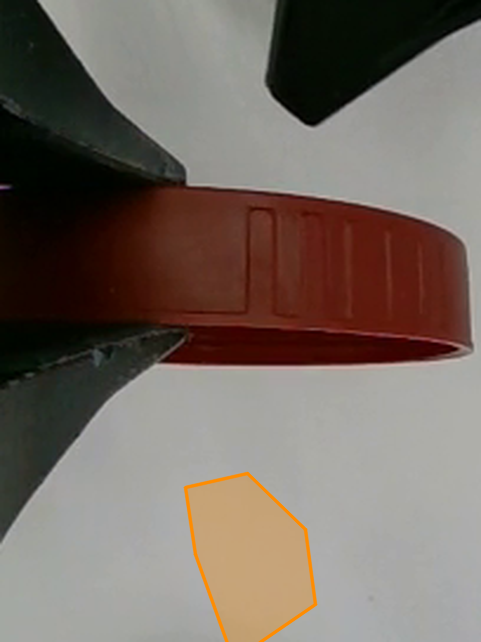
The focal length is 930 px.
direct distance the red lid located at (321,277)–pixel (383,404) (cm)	33.9
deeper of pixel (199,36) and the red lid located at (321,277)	pixel (199,36)
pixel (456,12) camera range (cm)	14.2
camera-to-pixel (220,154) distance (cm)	42.5
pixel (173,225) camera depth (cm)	13.0
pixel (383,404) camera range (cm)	46.5
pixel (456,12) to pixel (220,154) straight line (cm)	28.8
